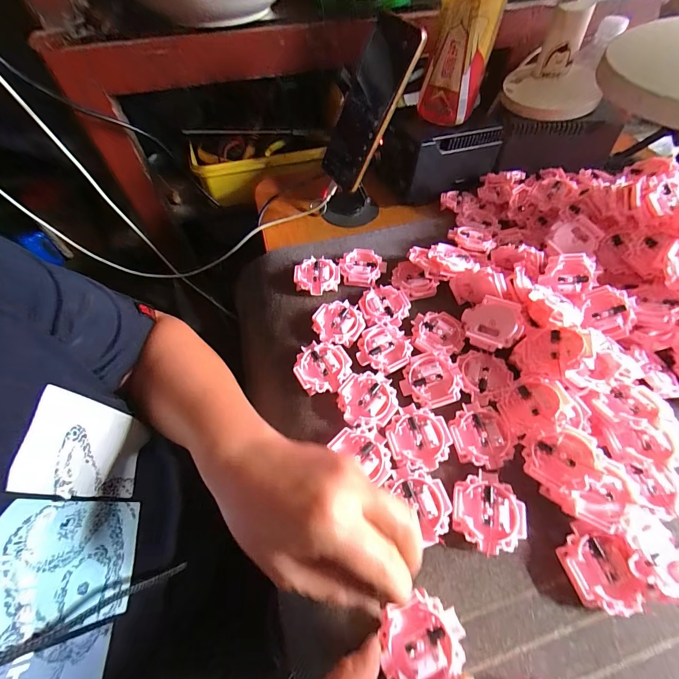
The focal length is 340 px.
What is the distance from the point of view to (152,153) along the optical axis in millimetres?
565

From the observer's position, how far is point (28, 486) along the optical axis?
20.1 centimetres

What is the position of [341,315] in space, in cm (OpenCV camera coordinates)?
(0.2, -2.5, 35.9)

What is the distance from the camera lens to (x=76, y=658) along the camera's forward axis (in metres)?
0.22

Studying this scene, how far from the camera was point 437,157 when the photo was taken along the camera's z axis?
1.454 ft

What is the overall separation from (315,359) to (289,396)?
0.04 meters

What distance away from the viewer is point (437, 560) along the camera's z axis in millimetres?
252

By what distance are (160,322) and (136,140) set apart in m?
0.30

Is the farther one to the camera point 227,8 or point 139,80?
point 139,80

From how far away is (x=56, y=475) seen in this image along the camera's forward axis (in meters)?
0.22

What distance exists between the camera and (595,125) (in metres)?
0.46

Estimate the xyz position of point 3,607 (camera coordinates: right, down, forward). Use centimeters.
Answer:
(-17.9, 14.2, 18.0)

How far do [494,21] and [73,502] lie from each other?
600 mm

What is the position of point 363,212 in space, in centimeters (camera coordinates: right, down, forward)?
(3.4, -18.4, 49.0)

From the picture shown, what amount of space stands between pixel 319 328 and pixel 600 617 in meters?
0.31

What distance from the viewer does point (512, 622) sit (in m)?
0.23

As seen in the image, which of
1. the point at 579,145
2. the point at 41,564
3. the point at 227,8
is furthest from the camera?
the point at 579,145

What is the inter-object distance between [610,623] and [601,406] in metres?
0.15

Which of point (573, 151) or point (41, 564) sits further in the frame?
point (573, 151)

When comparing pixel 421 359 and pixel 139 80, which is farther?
pixel 139 80

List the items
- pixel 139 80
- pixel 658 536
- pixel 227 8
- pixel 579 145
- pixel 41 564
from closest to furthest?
pixel 41 564
pixel 658 536
pixel 227 8
pixel 139 80
pixel 579 145

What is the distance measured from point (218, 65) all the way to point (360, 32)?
186mm

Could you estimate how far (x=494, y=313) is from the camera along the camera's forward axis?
0.33m
